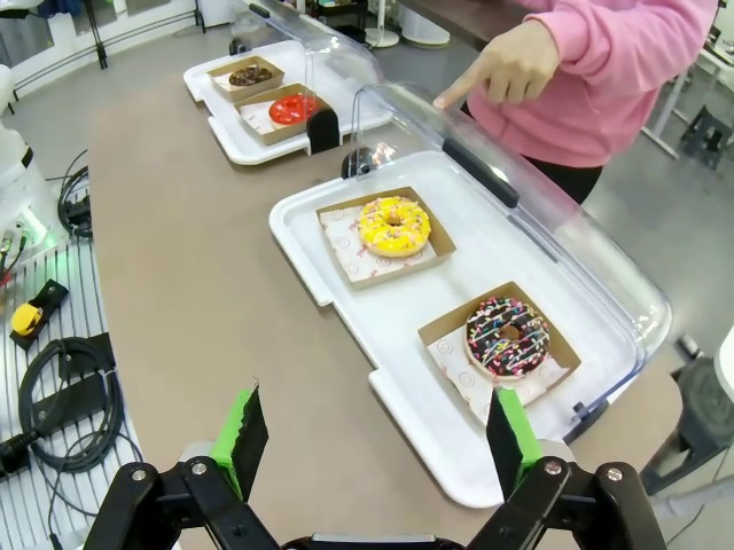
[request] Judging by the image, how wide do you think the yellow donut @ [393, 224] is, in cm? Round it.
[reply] 9
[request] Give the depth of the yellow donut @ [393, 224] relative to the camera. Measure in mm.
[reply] 544
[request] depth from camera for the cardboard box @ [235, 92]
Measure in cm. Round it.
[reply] 74
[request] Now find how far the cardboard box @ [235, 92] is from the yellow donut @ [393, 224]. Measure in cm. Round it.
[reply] 47
